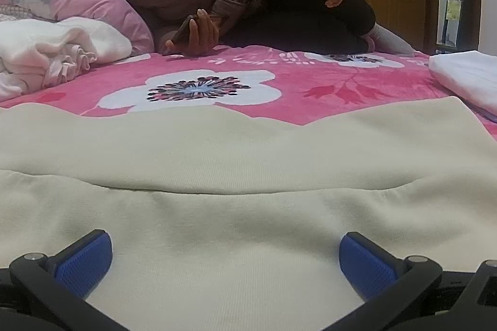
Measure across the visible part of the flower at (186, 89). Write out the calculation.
Physical size ~ 23.0 cm
Endpoints: (109, 93), (267, 85)
Size in pixels = sqrt((267 - 109)**2 + (93 - 85)**2) = 158 px
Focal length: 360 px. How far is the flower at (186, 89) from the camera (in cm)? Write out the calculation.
Distance from the camera = focal length * physical size / size in pixels = 360 * 23.0 / 158 = 52.4 cm
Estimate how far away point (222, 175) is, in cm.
17.6
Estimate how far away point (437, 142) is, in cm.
19.4
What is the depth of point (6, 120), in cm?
24.2
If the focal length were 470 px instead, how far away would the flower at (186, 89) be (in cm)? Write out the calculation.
Distance from the camera = focal length * physical size / size in pixels = 470 * 23.0 / 158 = 68.4 cm
